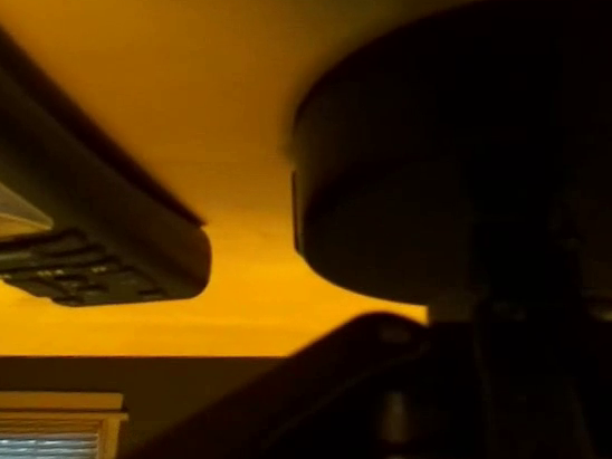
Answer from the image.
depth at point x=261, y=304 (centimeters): 36
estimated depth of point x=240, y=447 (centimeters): 10
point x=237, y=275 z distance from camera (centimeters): 31
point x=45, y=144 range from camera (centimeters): 17
